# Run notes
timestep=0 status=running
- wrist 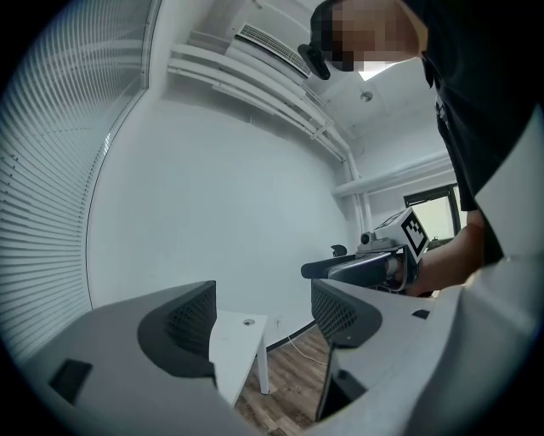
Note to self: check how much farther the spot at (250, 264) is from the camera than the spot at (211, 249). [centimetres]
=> 16.3 centimetres
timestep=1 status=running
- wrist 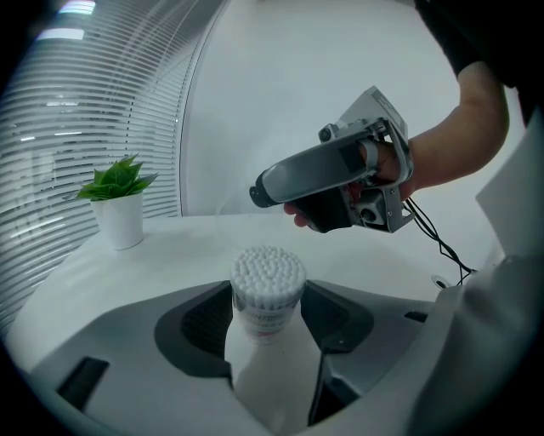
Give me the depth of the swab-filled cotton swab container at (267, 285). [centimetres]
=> 7.5 centimetres
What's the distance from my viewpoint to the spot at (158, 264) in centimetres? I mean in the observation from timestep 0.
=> 68.9 centimetres
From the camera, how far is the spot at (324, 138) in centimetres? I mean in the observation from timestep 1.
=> 13.5 centimetres
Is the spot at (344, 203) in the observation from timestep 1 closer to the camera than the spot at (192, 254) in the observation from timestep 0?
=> yes
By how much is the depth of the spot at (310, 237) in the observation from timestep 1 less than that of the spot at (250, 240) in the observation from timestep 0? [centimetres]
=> 80.8 centimetres
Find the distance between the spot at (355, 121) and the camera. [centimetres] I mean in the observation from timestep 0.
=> 177.9 centimetres
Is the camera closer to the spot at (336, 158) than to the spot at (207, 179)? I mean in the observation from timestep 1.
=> yes
